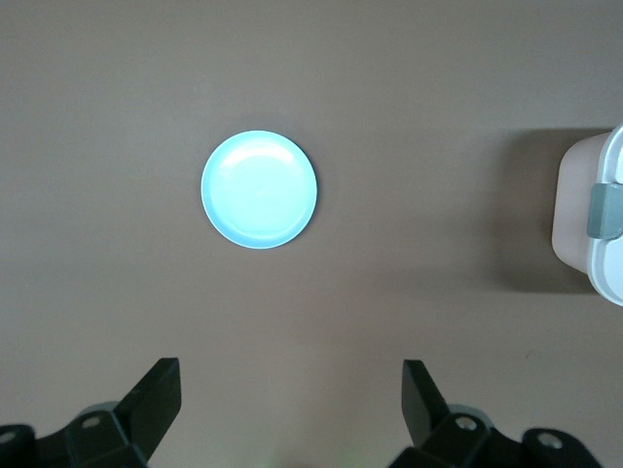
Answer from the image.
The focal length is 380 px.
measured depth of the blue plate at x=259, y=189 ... 60.7 centimetres
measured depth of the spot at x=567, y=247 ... 54.2 centimetres
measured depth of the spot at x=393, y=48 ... 56.5 centimetres
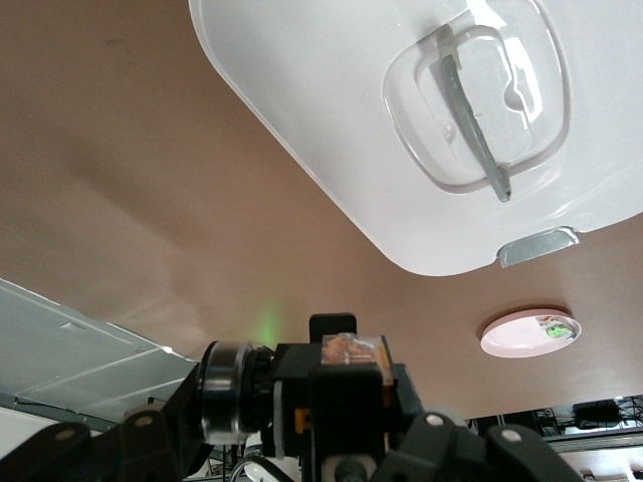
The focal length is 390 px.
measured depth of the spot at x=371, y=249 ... 58.1 centimetres
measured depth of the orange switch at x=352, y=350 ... 14.3 centimetres
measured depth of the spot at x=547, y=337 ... 76.4 centimetres
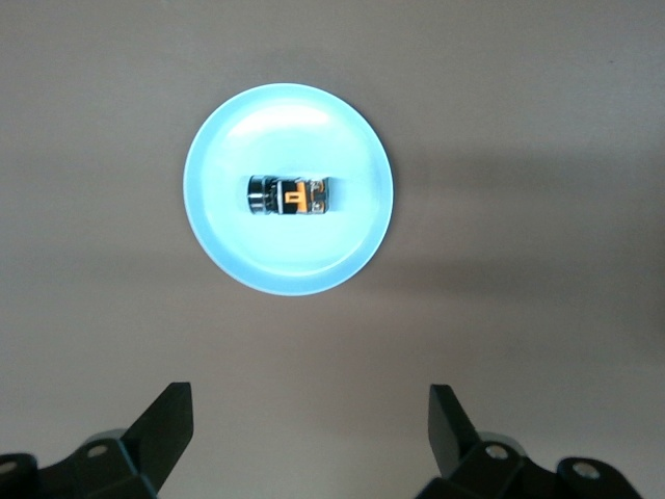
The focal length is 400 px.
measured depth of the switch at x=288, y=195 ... 33.5 centimetres
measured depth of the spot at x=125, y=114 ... 36.2 centimetres
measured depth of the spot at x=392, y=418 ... 43.0 centimetres
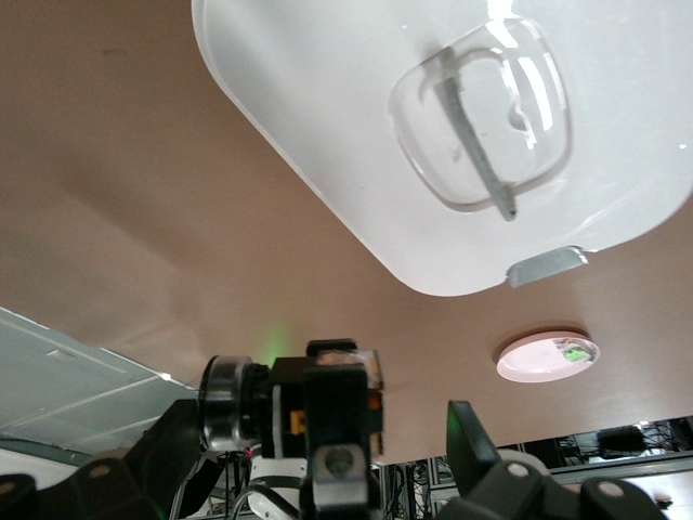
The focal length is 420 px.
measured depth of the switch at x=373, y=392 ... 14.1 centimetres
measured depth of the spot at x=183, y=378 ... 88.1 centimetres
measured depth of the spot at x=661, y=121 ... 25.3 centimetres
